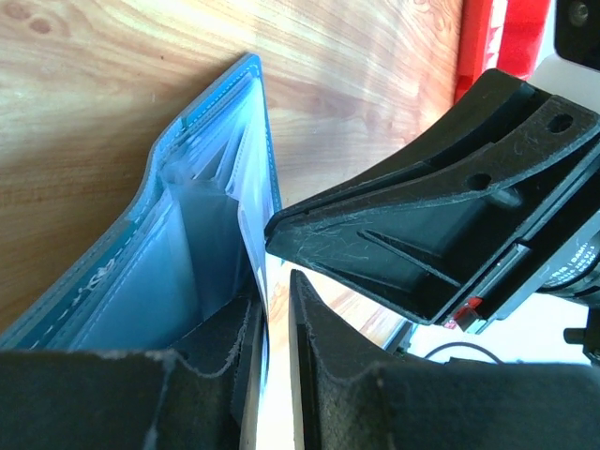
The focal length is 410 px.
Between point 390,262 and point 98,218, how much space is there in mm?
112

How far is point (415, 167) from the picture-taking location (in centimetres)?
16.7

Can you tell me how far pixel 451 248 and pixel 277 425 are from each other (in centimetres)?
16.9

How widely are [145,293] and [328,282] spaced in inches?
7.20

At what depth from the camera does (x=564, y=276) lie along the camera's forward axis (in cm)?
18.4

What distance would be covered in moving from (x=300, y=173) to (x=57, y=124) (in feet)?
0.429

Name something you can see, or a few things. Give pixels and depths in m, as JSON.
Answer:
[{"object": "card holder", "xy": [157, 271], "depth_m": 0.121}]

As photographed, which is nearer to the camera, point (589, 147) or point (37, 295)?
point (37, 295)

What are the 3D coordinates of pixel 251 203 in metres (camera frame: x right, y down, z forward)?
(-0.018, -0.008, 0.148)

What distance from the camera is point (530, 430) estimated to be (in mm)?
30

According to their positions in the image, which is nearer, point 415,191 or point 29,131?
point 29,131

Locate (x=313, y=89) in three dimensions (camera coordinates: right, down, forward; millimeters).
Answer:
(7, -67, 203)

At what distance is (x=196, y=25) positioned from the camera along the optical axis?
0.126 meters

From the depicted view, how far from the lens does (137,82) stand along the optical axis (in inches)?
4.40

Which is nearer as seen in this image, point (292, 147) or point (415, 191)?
point (415, 191)

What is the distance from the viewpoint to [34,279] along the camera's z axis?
0.098m

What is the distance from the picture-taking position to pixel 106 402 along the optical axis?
30 millimetres

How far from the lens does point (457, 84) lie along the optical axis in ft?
1.688
